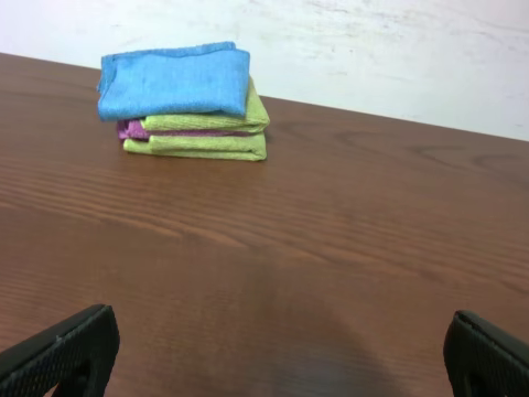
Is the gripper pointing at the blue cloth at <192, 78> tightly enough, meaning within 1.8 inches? No
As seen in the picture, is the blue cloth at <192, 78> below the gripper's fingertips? No
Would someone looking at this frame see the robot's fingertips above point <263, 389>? Yes
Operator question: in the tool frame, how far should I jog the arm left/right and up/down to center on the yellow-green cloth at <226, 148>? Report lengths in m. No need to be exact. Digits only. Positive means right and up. -0.06, -0.06
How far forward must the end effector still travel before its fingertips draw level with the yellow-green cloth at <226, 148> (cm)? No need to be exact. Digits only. 34
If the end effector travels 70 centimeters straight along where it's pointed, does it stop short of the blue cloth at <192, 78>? No
